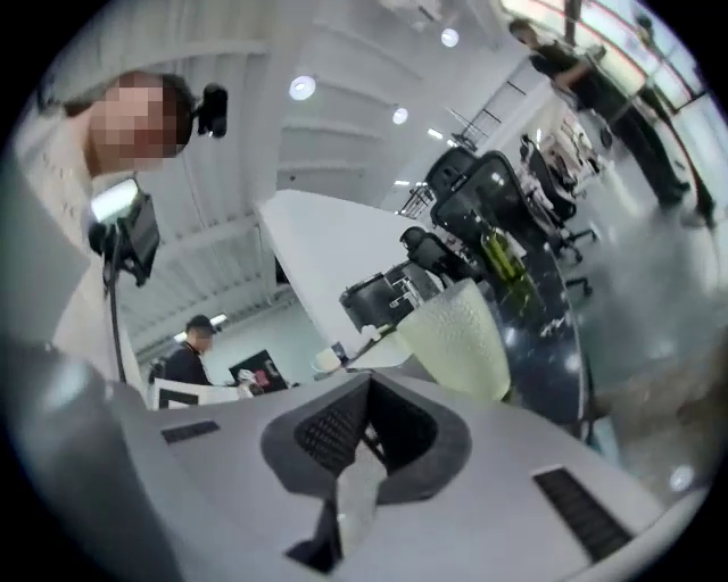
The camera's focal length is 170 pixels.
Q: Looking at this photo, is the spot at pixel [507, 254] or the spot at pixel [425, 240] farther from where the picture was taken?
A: The spot at pixel [425, 240].
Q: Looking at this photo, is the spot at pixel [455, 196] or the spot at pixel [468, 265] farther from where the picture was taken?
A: The spot at pixel [468, 265].
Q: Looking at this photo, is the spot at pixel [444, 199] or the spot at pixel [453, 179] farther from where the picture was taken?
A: The spot at pixel [444, 199].
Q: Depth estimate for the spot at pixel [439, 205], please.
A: 33.7 in.
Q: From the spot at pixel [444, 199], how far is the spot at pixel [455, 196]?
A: 2.5 in.
